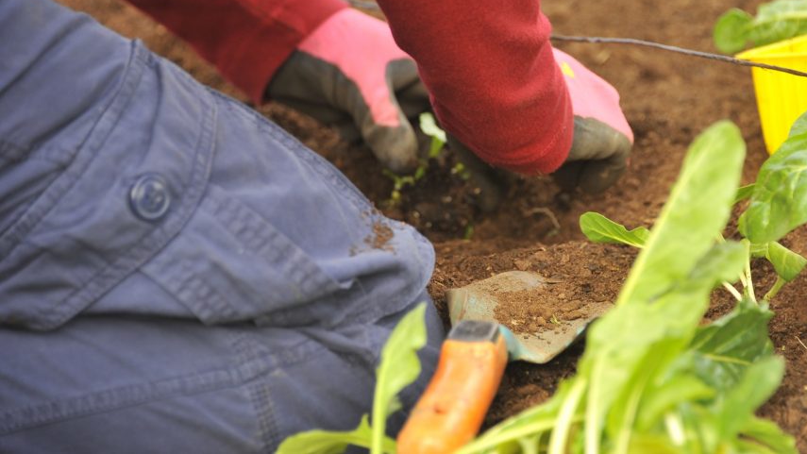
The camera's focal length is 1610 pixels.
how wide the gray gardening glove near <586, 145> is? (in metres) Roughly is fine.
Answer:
around 0.13 m
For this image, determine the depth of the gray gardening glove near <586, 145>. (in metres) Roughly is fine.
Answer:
around 1.37 m
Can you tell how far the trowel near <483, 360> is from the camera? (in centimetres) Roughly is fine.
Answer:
around 110 cm
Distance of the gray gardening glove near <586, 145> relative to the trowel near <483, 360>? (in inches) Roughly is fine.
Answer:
around 12 in
